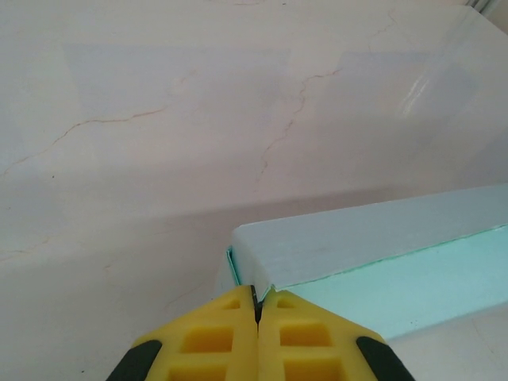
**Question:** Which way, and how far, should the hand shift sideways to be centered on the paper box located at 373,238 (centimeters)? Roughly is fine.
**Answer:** Something like 4 cm right.

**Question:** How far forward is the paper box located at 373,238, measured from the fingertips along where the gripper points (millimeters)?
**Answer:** 18 mm forward.

